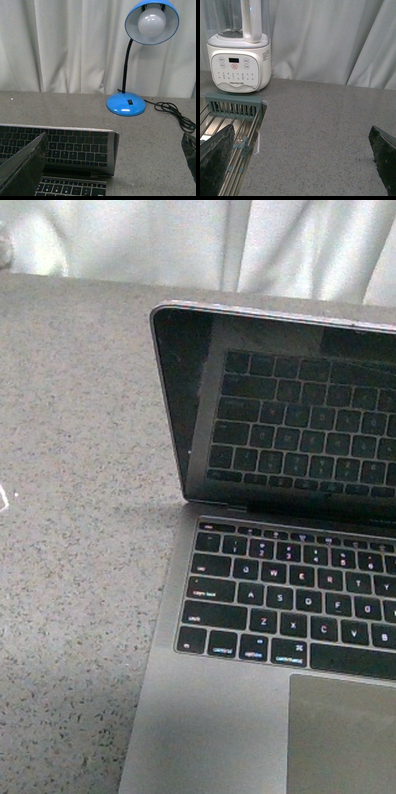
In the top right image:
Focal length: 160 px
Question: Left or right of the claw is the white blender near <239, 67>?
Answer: From what I can see, left.

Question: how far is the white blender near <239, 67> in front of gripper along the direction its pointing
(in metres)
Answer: 0.399 metres ahead.

